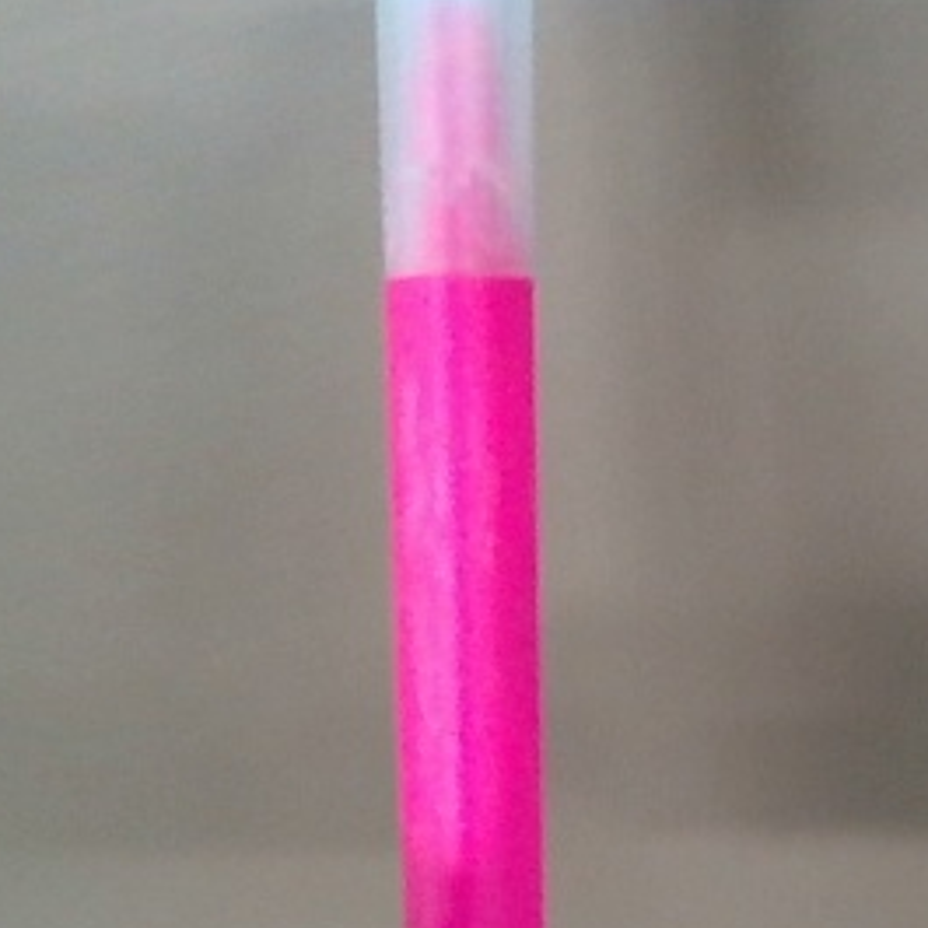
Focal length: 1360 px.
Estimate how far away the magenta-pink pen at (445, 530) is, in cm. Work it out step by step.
True size ≈ 1.4 cm
Opposite edges: (394, 531), (534, 529)
Size in pixels = √((534 - 394)² + (531 - 529)²) = 140 px
Depth = focal length · true size / size in pixels = 1360 · 1.4 / 140 = 13.6 cm
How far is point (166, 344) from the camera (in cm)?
21.0
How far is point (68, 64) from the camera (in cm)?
19.3
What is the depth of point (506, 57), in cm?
13.0
